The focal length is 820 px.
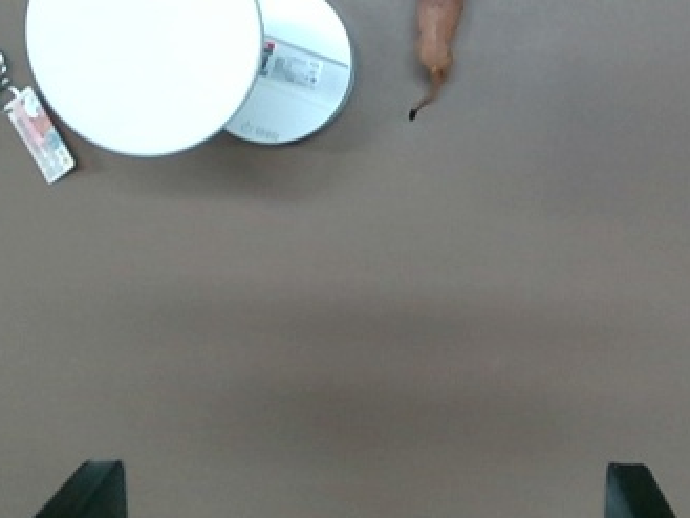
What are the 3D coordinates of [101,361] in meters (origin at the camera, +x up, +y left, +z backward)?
(-0.079, 0.190, -0.670)

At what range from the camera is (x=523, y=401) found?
0.643 metres

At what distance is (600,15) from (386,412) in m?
0.348

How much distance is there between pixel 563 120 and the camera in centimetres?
59.7

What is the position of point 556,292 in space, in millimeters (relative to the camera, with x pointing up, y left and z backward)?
(-26, -164, -623)

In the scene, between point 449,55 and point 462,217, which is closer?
point 449,55

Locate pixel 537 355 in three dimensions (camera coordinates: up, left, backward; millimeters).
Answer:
(-75, -151, -634)

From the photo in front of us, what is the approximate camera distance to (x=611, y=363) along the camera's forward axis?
2.066ft

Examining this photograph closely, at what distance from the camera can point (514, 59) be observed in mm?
591

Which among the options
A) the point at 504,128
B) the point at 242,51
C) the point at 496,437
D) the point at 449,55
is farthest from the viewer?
the point at 496,437

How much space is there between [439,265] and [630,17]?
23.6 centimetres

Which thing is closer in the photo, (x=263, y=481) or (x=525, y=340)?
(x=525, y=340)

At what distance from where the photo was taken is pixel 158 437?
0.678 meters

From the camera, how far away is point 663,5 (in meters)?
0.572

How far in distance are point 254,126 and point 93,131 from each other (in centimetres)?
19.4

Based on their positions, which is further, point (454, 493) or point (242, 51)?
point (454, 493)

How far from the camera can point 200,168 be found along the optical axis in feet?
2.071

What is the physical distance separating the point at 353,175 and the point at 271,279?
104 millimetres

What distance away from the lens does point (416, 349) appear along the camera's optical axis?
643 millimetres

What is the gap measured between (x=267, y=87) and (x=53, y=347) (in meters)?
0.272

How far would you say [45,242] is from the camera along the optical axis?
65.5cm

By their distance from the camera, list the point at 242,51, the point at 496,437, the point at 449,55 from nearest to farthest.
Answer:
the point at 242,51 < the point at 449,55 < the point at 496,437

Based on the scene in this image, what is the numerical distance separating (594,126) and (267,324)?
0.966 feet
